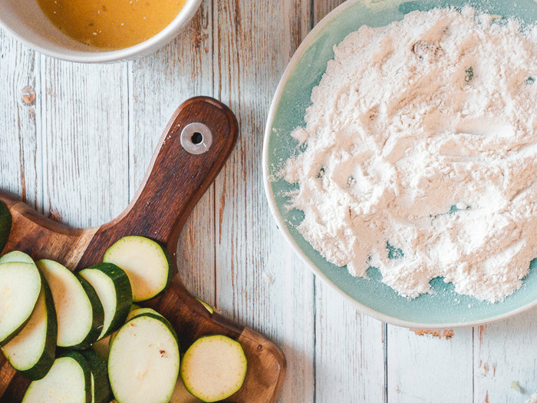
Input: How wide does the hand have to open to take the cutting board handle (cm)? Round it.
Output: Close to 4 cm.
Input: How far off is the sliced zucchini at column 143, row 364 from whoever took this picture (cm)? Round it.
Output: Around 46 cm.
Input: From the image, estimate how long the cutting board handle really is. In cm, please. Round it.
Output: About 15 cm.
